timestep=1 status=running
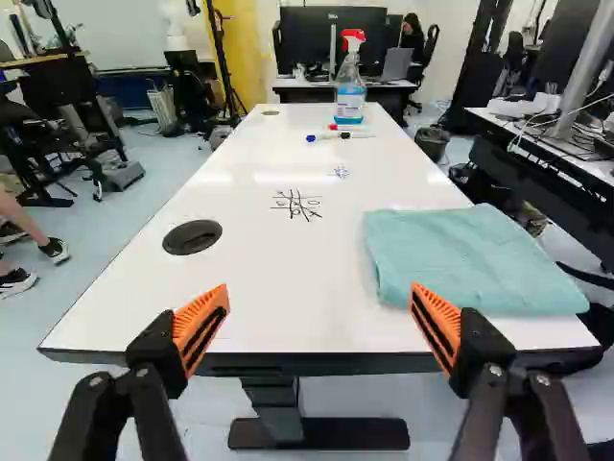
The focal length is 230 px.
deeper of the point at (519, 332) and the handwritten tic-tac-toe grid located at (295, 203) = handwritten tic-tac-toe grid located at (295, 203)
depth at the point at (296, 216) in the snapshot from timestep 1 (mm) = 413
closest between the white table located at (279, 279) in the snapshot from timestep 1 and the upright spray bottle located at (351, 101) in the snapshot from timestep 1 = white table
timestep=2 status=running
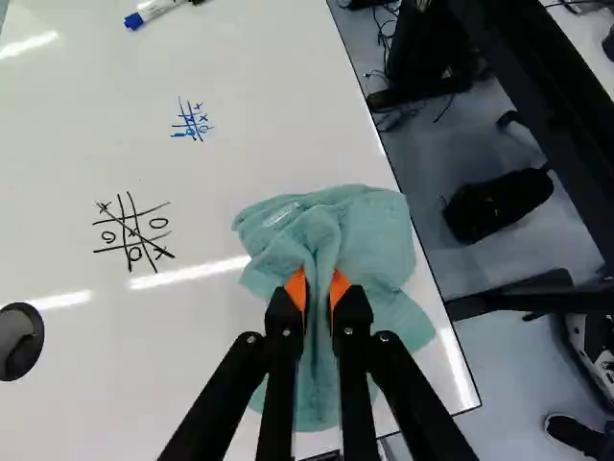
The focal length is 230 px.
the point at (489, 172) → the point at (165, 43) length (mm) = 1402
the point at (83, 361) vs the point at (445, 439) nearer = point at (445, 439)
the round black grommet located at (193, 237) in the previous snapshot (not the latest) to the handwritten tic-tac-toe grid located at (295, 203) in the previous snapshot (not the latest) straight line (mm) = 189
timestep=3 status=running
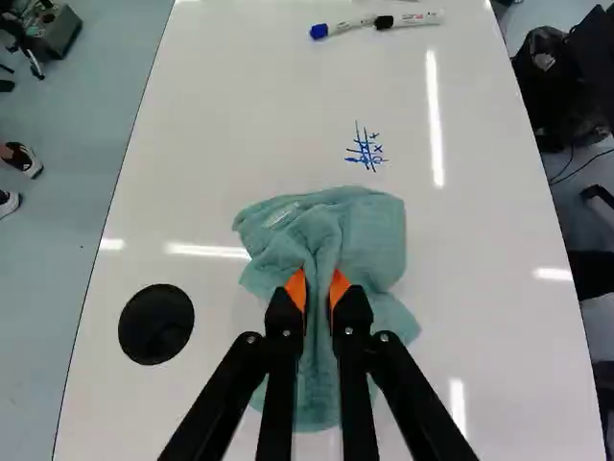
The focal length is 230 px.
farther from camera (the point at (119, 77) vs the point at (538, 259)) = point at (119, 77)
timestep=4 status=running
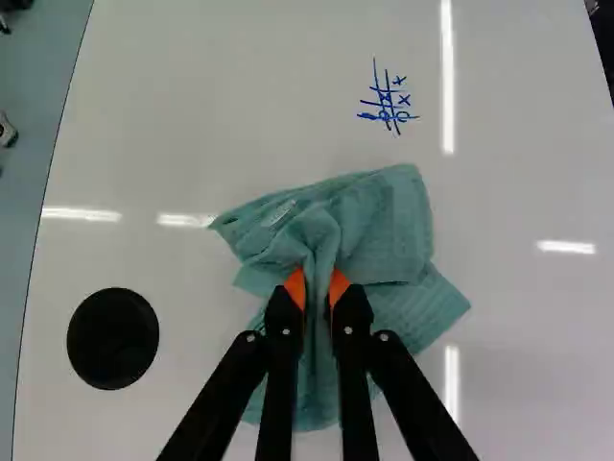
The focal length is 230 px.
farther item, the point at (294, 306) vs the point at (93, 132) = point at (93, 132)
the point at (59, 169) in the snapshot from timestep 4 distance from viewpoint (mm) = 232
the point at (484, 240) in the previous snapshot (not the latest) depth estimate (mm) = 291
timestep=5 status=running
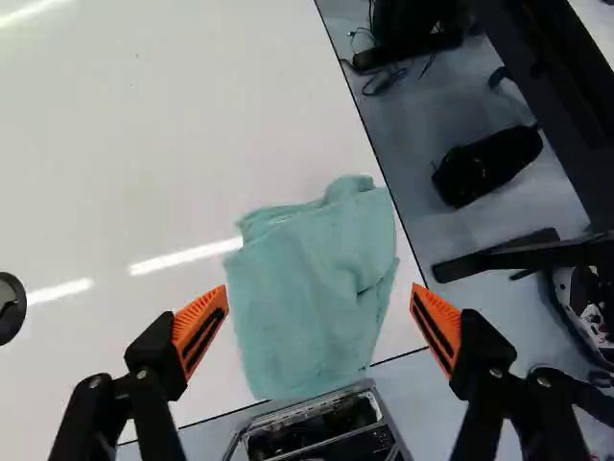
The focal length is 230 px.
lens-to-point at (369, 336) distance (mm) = 235
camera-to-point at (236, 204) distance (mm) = 280
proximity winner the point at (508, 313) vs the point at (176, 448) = point at (176, 448)
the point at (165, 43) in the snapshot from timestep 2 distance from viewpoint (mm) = 363
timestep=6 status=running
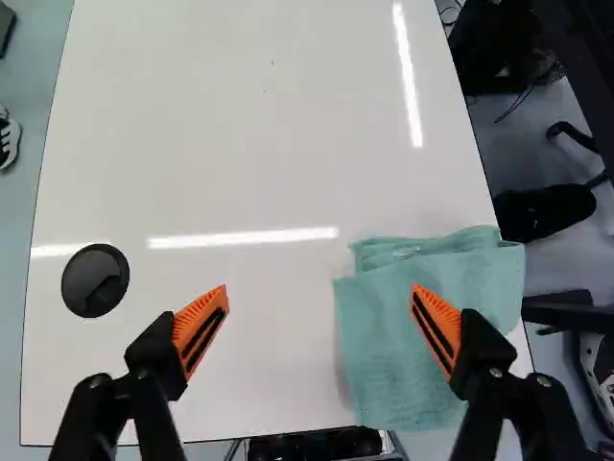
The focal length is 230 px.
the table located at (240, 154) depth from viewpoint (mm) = 308
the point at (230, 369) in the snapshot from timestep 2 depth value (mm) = 107
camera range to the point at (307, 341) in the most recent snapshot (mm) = 265
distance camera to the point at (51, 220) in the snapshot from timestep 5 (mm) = 281
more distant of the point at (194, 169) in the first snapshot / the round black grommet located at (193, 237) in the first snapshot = point at (194, 169) in the first snapshot
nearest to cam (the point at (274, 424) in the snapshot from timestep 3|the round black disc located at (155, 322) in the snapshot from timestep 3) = point at (274, 424) in the snapshot from timestep 3
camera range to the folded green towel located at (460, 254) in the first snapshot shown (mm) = 311
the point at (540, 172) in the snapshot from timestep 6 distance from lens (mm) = 1133
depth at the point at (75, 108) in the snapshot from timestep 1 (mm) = 1883
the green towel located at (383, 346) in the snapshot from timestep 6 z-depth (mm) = 241
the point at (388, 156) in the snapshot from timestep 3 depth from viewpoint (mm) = 326
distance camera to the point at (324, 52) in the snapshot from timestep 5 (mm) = 309
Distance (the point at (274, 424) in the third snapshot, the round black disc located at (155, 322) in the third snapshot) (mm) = 255
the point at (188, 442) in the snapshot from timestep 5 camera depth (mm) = 855
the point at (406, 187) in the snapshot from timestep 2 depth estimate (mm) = 1152
